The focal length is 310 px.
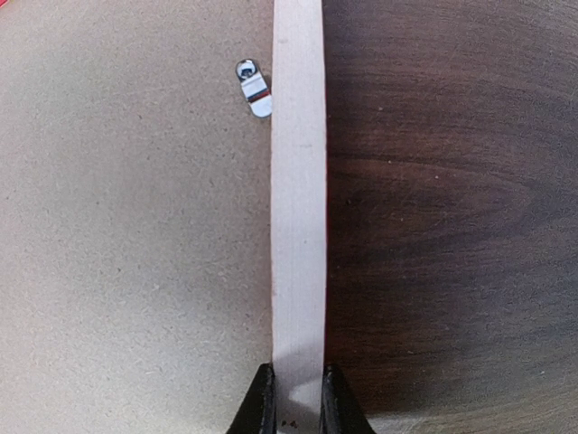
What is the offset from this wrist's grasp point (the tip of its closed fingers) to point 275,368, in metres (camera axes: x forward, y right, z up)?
(-0.011, -0.007, 0.010)

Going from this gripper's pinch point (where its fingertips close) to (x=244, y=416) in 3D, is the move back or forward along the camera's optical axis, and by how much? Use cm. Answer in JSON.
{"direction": "back", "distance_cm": 2.9}

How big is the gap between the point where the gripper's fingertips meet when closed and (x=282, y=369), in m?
0.016

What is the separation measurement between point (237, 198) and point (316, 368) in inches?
2.27

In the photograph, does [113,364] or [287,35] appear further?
[113,364]

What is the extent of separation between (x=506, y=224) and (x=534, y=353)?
5.9cm

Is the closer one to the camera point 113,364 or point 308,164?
point 308,164

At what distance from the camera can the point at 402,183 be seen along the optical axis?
3.90 inches

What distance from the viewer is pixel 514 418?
0.298 ft

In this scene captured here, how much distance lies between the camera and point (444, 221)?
97 mm

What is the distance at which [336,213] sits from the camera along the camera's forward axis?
0.102 m

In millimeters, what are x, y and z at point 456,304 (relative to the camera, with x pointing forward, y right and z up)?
(96, 58, -32)

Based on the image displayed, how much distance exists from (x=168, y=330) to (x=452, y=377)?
0.358 feet

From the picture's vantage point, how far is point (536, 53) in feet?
0.298

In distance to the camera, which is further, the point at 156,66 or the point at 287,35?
the point at 156,66

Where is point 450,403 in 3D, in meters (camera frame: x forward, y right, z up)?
(0.095, 0.063, -0.075)

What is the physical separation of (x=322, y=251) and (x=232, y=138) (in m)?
0.048

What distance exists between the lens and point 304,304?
8.0cm

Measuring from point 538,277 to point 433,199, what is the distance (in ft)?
0.187

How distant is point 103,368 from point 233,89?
0.127 meters

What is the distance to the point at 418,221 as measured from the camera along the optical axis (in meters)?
0.098

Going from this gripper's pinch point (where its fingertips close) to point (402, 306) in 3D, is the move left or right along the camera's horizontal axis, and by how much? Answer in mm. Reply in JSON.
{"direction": "right", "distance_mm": 36}

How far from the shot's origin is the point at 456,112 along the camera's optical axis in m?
0.096

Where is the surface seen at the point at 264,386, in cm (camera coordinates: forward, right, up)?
(7.4, -0.8, -4.6)

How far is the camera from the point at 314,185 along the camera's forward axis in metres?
0.079
